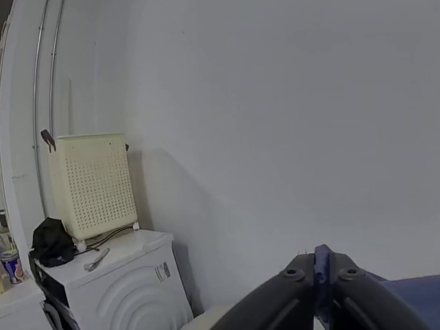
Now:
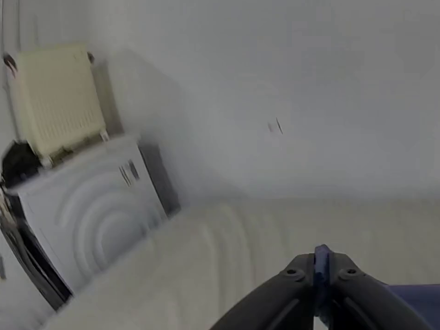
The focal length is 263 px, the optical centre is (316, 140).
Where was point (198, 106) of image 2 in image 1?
[233, 225]
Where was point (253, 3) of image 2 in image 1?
[294, 149]
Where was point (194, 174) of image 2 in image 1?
[221, 277]
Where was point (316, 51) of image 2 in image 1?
[346, 201]
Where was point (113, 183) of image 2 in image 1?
[148, 280]
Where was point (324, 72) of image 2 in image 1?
[351, 219]
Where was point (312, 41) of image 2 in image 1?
[343, 192]
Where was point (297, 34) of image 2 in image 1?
[331, 185]
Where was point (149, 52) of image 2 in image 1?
[188, 164]
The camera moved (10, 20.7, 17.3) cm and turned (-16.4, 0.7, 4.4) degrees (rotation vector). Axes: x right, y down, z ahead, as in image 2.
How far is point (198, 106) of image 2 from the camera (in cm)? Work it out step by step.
Match in image 1: (233, 225)
Lens distortion: too large to triangulate
Depth ~ 94.0 cm
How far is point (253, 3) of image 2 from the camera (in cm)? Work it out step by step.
Match in image 1: (294, 149)
Lens distortion: too large to triangulate
Depth ~ 75.2 cm
